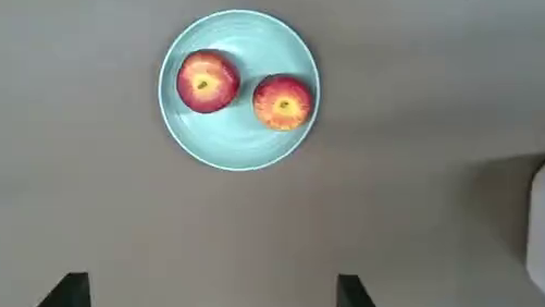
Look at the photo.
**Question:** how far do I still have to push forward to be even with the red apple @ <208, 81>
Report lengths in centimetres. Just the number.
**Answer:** 33.4

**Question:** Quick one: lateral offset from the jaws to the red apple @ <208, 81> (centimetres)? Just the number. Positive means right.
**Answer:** -3.1

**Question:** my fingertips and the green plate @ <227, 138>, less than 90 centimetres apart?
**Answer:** Yes.

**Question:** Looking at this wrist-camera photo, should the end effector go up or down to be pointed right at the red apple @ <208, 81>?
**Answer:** up

